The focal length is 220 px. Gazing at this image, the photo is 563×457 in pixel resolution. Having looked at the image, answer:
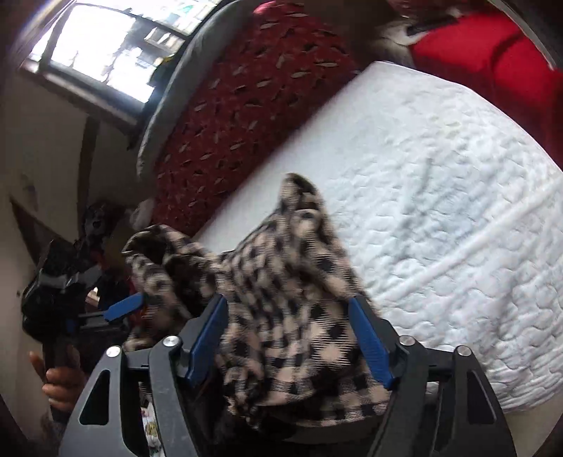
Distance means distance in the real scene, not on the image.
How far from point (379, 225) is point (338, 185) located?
0.09 meters

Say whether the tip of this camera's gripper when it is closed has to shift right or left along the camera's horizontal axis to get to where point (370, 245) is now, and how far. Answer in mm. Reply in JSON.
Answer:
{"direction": "right", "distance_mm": 76}

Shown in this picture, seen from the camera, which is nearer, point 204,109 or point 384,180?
point 384,180

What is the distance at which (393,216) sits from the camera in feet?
0.56

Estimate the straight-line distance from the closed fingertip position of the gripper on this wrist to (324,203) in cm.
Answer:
16.6

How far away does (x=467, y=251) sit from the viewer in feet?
0.35

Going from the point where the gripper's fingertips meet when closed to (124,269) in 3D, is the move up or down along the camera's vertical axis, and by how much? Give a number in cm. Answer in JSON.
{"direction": "down", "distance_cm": 14.2}

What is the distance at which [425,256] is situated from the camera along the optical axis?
0.14m

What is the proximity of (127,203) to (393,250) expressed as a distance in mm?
1322

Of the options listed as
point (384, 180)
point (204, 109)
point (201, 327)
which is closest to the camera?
point (201, 327)

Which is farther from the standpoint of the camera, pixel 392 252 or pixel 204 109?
pixel 204 109

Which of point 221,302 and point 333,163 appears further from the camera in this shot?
point 333,163

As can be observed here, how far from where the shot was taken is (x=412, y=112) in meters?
0.20

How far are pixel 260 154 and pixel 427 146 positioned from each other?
543 millimetres

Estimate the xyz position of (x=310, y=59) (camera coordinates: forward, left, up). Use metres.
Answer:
(0.411, -0.067, 0.461)

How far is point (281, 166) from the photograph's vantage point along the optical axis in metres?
0.43

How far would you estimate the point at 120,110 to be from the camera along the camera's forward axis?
67.7 cm

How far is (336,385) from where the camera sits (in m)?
0.14

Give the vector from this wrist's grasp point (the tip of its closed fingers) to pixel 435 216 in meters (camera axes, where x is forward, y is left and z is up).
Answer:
(0.007, -0.115, 0.054)

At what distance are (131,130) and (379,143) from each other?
1058mm

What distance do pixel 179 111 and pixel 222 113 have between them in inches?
5.45

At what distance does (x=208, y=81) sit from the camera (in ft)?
1.49

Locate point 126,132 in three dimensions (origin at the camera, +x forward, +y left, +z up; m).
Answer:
(0.737, 0.752, 0.515)

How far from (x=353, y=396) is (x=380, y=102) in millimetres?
366

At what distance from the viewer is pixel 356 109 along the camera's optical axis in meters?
0.30

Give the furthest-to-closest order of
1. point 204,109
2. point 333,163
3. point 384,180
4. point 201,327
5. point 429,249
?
1. point 204,109
2. point 333,163
3. point 384,180
4. point 429,249
5. point 201,327

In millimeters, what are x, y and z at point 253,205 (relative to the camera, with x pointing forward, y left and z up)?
(444, 64, 72)
